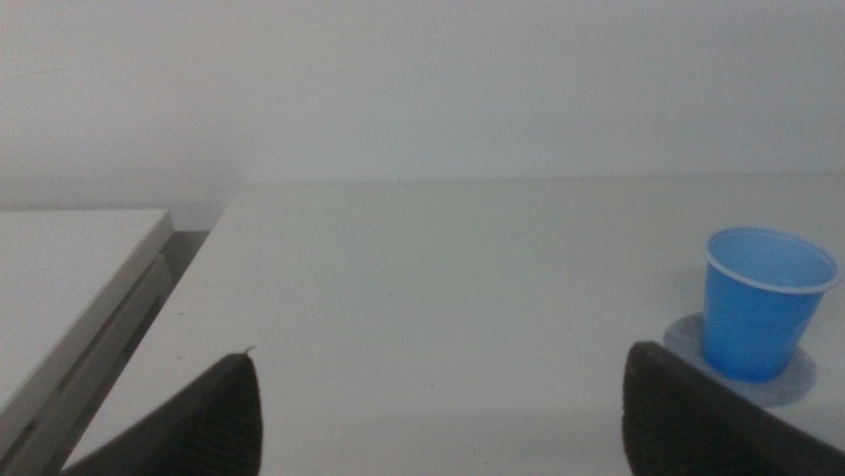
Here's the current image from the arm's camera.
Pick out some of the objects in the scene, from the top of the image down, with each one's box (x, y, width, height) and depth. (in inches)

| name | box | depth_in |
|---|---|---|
| blue plastic cup | [702, 227, 139, 156] | 12.5 |
| gray round coaster | [663, 312, 153, 95] | 15.8 |

